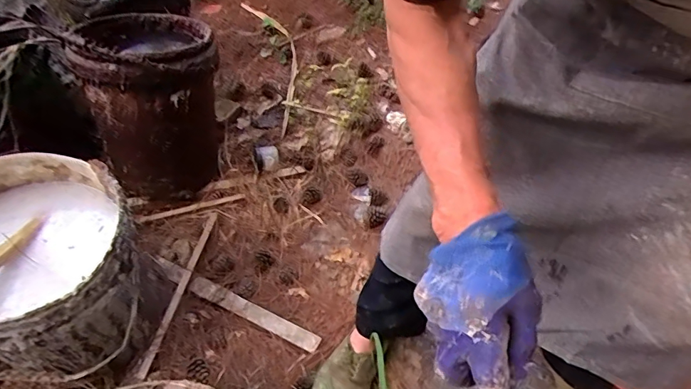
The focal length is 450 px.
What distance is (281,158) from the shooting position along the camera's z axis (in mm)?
1333

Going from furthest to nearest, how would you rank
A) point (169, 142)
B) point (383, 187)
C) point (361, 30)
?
point (361, 30) → point (383, 187) → point (169, 142)

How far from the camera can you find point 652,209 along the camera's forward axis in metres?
0.488

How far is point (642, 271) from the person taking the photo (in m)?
0.528

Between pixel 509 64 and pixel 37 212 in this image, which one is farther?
pixel 37 212

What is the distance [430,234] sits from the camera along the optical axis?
0.646 metres

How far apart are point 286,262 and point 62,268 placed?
1.654ft

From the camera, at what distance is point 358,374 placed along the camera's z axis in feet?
2.805

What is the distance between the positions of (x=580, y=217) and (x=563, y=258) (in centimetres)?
8.3

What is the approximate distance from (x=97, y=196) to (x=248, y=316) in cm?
40.3

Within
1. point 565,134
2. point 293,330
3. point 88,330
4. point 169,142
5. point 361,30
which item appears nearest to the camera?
point 565,134

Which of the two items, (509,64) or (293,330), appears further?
(293,330)

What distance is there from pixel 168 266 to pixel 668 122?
40.06 inches

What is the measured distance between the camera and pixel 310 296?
3.436 feet

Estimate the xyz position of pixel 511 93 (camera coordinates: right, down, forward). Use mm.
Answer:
(189, -115, 511)

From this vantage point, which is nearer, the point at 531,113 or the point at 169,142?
the point at 531,113

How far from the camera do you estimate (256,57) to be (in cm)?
178.6

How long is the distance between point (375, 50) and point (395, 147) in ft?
2.112

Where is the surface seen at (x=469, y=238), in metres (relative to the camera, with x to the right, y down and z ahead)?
(0.100, 0.035, 0.362)

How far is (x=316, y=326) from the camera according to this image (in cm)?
98.9

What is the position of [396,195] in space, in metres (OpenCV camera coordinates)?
(0.145, 0.003, 1.281)

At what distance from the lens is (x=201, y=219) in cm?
117.4

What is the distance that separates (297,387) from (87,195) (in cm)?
52.5
